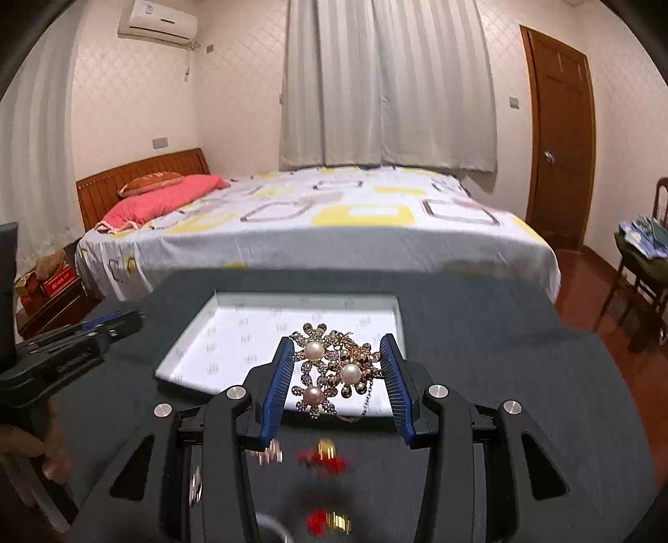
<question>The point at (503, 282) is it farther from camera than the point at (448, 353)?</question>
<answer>yep</answer>
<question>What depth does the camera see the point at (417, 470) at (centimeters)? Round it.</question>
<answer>19 cm</answer>
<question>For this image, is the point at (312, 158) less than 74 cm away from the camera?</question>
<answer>nope</answer>
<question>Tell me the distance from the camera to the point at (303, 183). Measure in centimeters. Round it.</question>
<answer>127 cm</answer>
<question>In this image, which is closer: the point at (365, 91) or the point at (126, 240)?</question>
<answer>the point at (126, 240)</answer>
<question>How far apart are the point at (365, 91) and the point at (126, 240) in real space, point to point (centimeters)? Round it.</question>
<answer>171 cm</answer>
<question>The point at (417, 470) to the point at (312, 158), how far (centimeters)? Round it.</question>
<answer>198 cm</answer>
